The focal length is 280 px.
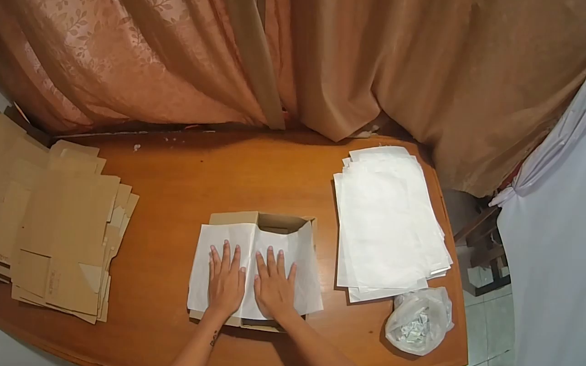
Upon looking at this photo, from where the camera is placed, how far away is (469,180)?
3.178 feet

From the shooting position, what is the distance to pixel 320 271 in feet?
2.309

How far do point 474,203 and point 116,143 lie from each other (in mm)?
2089

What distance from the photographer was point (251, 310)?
0.553 m

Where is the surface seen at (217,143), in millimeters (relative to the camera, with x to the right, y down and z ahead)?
(-243, -129, 878)

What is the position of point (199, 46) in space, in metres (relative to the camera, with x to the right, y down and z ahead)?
(-0.211, -0.317, 0.571)

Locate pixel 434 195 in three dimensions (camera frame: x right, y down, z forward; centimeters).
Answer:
(46.2, 4.0, 83.6)

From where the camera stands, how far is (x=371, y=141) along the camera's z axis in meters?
0.950

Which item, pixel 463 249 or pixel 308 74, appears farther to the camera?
pixel 463 249

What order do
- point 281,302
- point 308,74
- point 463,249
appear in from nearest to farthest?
point 281,302
point 308,74
point 463,249

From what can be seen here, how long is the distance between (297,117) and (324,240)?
16.55 inches

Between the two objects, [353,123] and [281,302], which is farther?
[353,123]

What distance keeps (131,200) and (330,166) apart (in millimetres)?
619

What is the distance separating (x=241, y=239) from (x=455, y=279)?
2.057ft

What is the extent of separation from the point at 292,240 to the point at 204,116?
0.481 meters

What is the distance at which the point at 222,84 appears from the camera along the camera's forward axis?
685 millimetres

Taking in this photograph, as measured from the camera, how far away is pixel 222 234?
0.650 metres

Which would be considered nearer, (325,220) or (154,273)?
(154,273)

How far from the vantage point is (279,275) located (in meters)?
0.603

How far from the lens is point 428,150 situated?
0.928 metres

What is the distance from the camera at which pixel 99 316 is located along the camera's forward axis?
551 mm

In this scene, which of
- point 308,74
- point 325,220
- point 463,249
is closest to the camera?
point 308,74

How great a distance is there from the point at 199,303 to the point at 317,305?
0.265 meters
